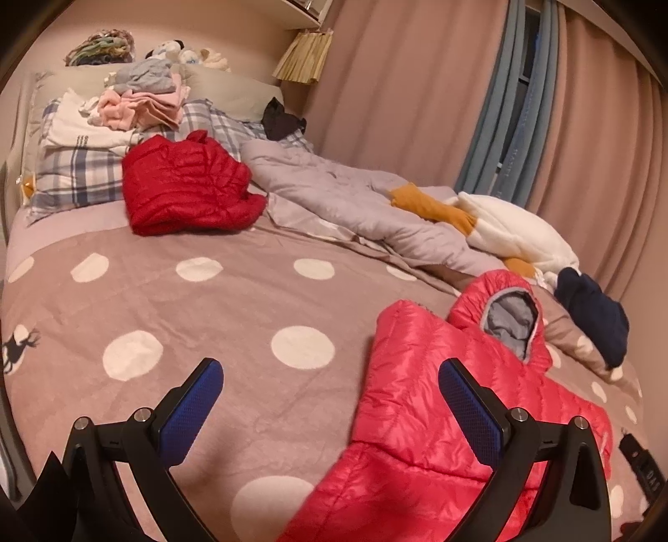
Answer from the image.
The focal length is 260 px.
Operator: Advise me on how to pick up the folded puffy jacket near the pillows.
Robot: Grip it gently and keep it folded.
Operator: Between the grey quilt at pixel (x=355, y=213) and the darker red folded jacket at pixel (x=183, y=183), what's closest to the camera? Reply in plain English.
Robot: The darker red folded jacket, it seems.
Operator: Camera distance of the spot at (x=434, y=334)? Reply in plain English.
Robot: Roughly 22.2 cm from the viewpoint.
Operator: From the camera, how far is the spot at (x=341, y=339)? Reply in plain English.
Robot: The spot at (x=341, y=339) sits about 29.1 cm away.
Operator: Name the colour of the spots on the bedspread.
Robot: The spots are creamy white.
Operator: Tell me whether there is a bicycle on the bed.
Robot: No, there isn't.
Operator: Tell me which of the spot at (x=280, y=455) and the spot at pixel (x=209, y=300) sits nearer to the lens. Reply in plain English.
Robot: The spot at (x=280, y=455), by the look of it.
